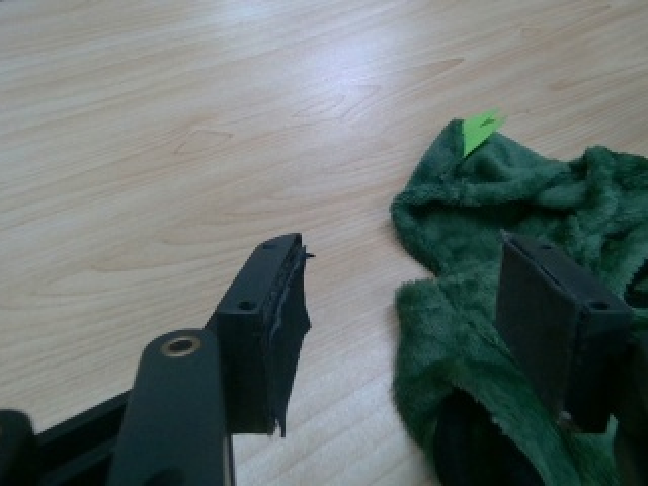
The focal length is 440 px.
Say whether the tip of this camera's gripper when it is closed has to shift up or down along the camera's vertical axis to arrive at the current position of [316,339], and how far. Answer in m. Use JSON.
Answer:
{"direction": "down", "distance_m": 0.032}

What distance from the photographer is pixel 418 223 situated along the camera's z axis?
20.6cm

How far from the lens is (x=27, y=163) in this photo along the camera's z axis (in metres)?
0.23

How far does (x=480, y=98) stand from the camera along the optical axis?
27.6 cm

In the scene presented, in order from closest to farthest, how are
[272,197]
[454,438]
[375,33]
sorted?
[454,438] → [272,197] → [375,33]

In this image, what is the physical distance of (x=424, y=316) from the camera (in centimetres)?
17.1

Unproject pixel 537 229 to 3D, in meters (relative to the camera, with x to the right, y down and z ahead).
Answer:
(0.104, -0.006, 0.207)

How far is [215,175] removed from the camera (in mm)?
230

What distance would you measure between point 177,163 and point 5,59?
0.14 metres

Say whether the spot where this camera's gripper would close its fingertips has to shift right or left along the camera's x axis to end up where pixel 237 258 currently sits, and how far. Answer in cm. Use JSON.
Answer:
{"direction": "left", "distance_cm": 5.6}

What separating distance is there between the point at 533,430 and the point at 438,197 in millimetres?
105

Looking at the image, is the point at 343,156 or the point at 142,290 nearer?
the point at 142,290

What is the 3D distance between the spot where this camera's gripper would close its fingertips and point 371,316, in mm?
78

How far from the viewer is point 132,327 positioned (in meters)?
0.18

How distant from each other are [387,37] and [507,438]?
27.4cm

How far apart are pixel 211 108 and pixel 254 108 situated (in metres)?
0.02

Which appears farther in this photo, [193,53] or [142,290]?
[193,53]

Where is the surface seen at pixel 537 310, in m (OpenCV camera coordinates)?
(0.040, 0.013, 0.079)

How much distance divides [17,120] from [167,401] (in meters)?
0.25

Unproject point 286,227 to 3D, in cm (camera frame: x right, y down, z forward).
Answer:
(-1.7, -0.7, 21.2)

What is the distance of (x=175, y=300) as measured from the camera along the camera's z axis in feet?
0.62

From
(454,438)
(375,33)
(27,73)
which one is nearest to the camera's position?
(454,438)

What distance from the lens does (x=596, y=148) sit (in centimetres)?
20.2

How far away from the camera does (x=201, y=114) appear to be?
0.839ft

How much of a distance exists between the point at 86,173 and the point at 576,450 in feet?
0.80

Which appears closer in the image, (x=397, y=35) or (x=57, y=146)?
(x=57, y=146)

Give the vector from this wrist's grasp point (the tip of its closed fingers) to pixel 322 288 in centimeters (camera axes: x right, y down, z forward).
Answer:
(-1.8, 1.2, 8.2)
